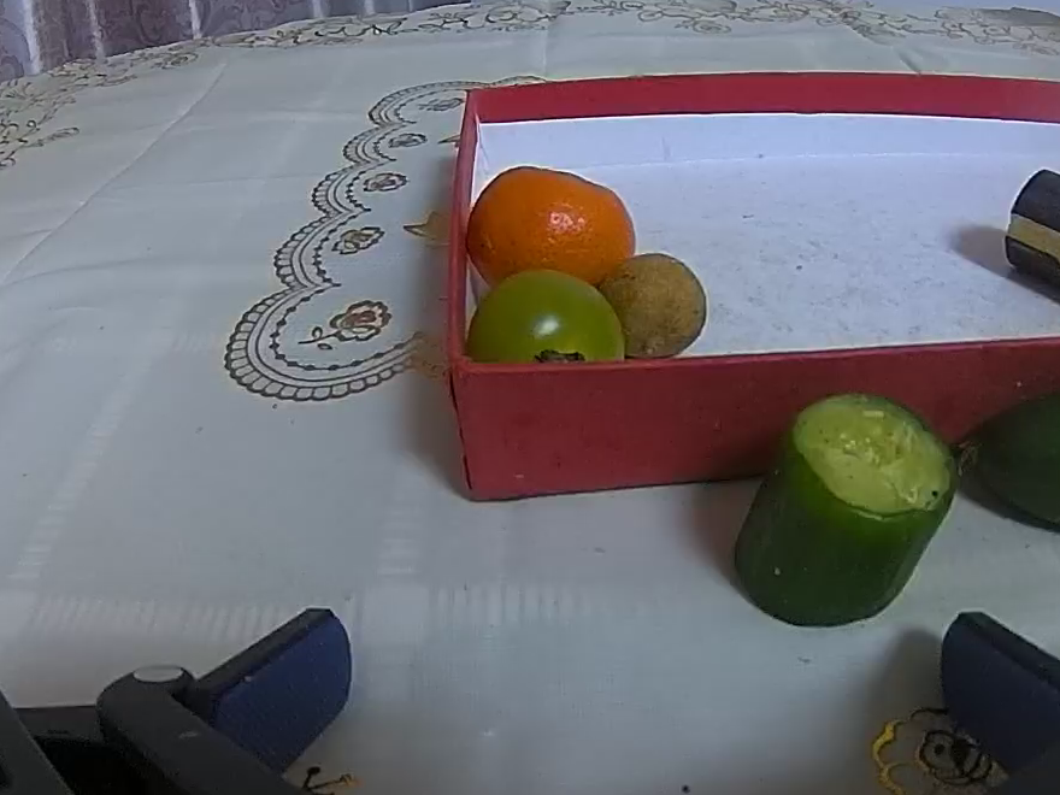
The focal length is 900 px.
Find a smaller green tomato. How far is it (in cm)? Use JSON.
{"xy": [535, 317], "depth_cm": 18.6}
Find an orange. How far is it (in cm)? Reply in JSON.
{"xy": [535, 219], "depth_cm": 21.9}
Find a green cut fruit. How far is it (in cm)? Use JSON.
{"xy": [849, 507], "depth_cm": 14.2}
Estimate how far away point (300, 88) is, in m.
0.443
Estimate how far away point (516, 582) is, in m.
0.166
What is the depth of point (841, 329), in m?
0.238
